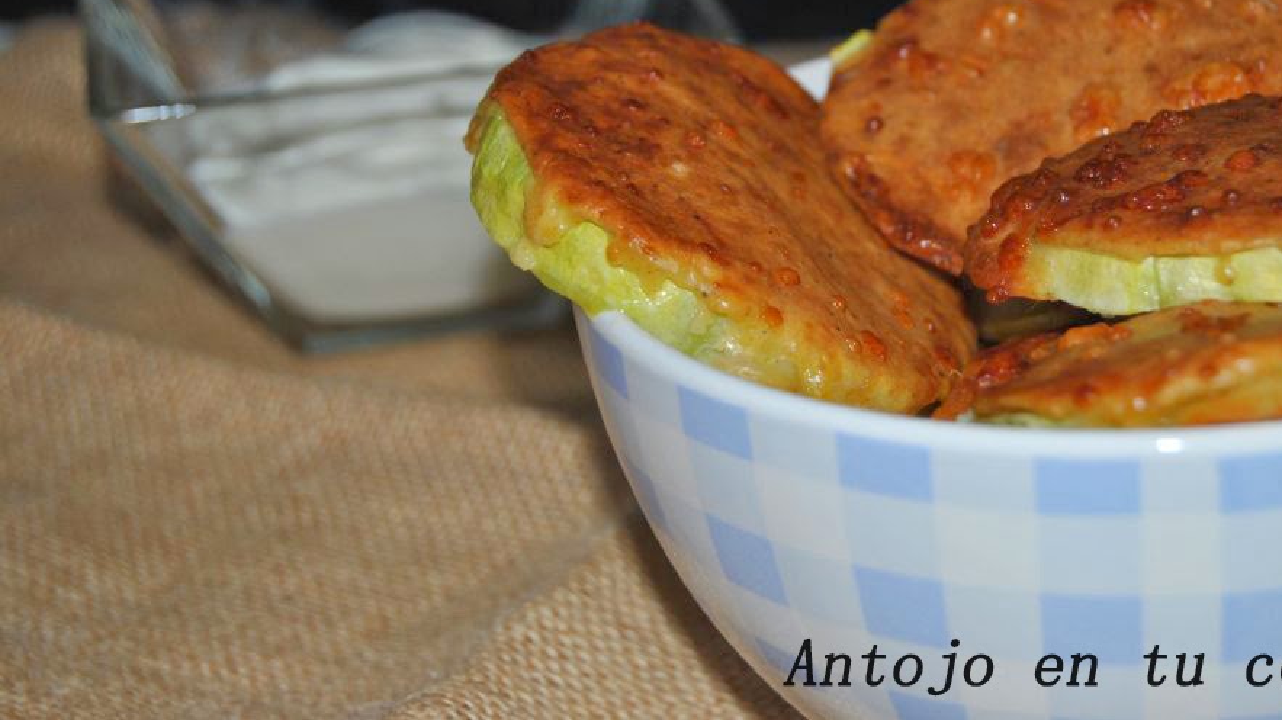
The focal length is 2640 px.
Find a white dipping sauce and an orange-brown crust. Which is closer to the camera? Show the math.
White dipping sauce: at (363, 173), depth ≈ 48.8 cm
Orange-brown crust: at (1063, 66), depth ≈ 35.2 cm
Depths: 35.2 < 48.8
Closer to the camera: orange-brown crust
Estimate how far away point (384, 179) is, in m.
0.487
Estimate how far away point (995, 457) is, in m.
0.301
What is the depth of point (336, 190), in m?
0.484
